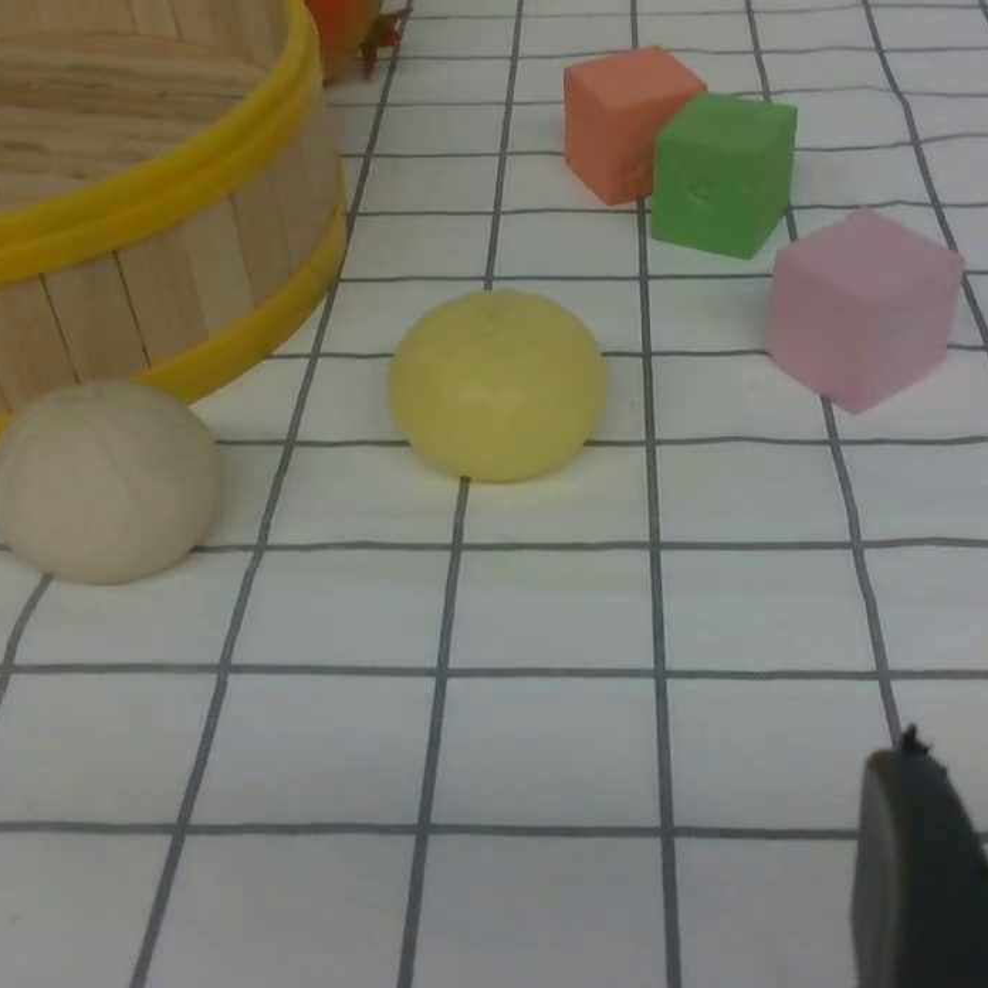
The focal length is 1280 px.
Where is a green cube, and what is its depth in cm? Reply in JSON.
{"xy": [726, 139], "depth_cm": 38.9}
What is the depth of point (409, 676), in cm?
28.4
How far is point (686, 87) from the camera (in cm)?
41.4
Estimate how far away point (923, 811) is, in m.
0.098
